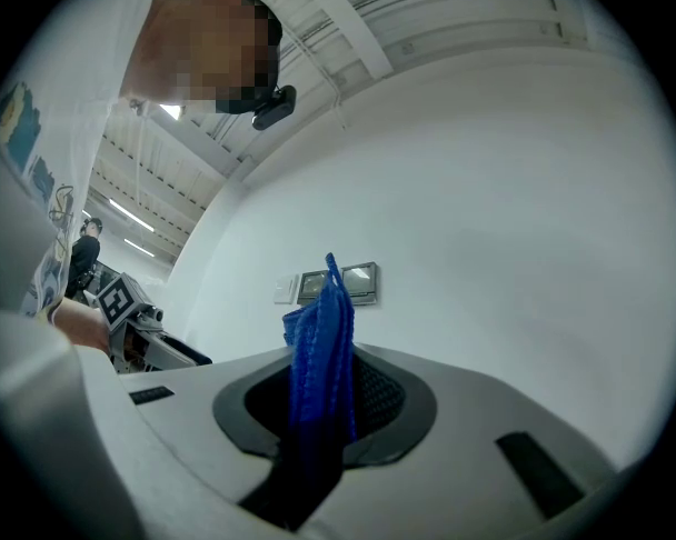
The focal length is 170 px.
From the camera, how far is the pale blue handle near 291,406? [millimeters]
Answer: No pale blue handle visible.
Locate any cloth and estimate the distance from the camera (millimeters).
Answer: 324,347, 82mm
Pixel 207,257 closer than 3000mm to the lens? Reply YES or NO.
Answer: YES.
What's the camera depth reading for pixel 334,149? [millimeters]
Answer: 748mm.
